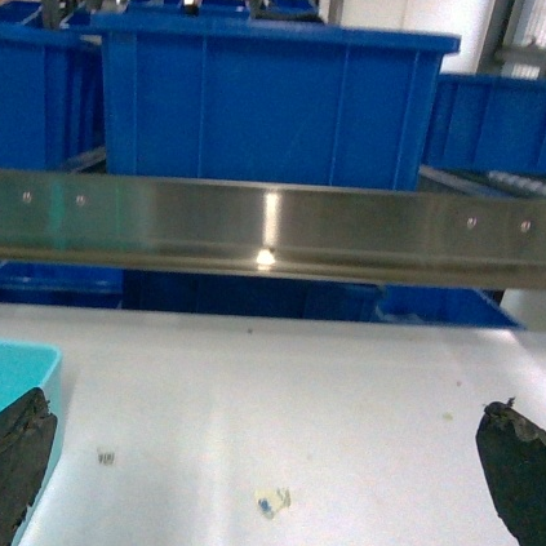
Input: The small printed scrap at (273,498) — how much sideways and how much up or down to line up?
Options: 3.1 cm right and 27.9 cm up | 3.1 cm left and 27.9 cm down | 3.1 cm right and 27.9 cm down | 3.1 cm left and 27.9 cm up
Output: 3.1 cm right and 27.9 cm down
Input: How far does the hand have to reach forward to get level with the small printed scrap at (273,498)?
Options: 19.5 cm | 9.0 cm
Output: 19.5 cm
